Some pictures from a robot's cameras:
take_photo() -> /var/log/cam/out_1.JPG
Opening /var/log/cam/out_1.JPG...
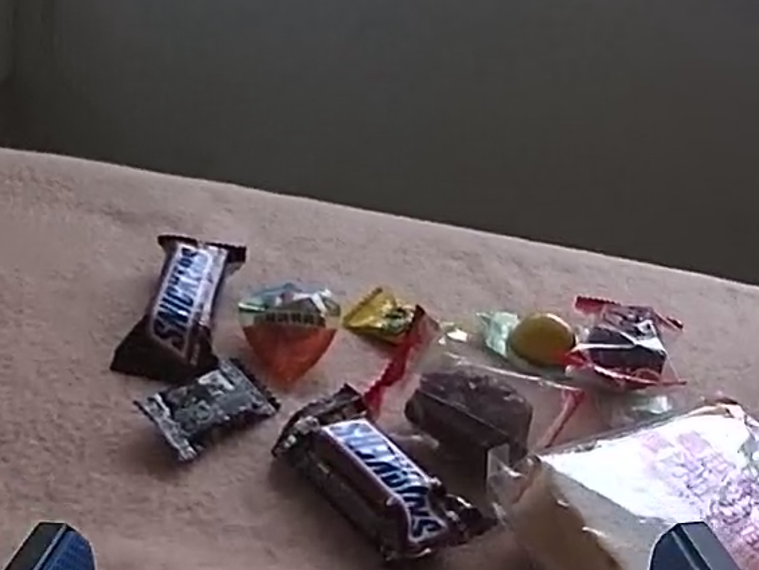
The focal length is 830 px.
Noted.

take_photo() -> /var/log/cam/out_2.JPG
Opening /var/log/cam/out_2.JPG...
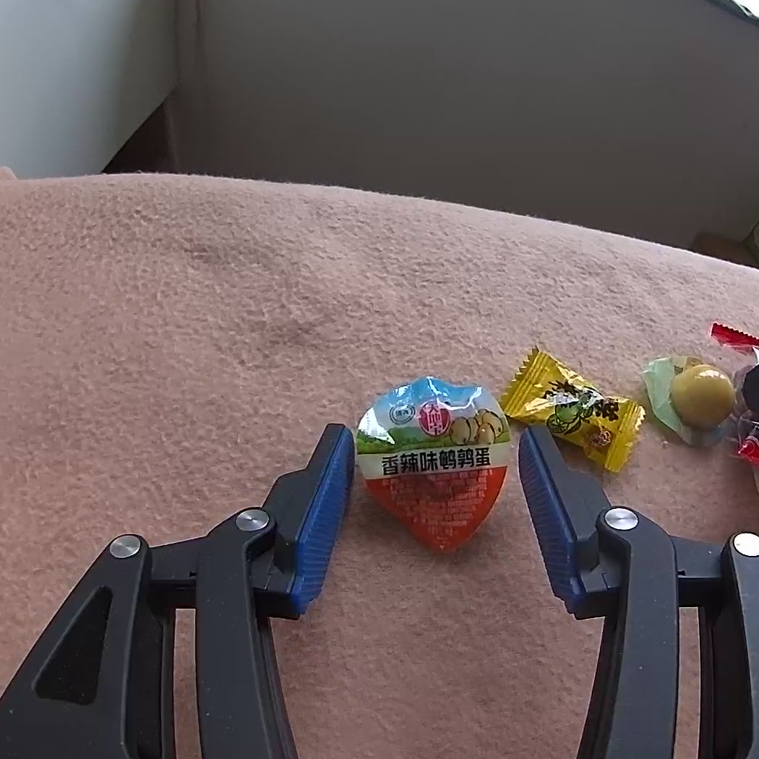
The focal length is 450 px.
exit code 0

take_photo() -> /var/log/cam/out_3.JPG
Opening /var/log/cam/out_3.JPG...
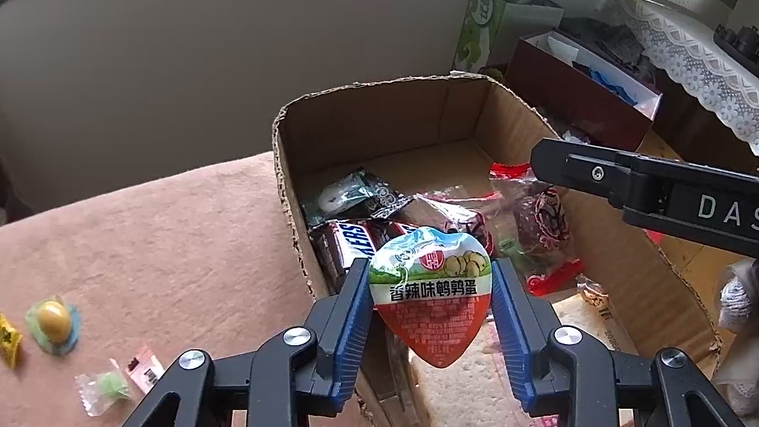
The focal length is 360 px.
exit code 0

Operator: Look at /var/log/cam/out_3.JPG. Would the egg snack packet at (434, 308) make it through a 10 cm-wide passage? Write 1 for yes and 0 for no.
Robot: 1
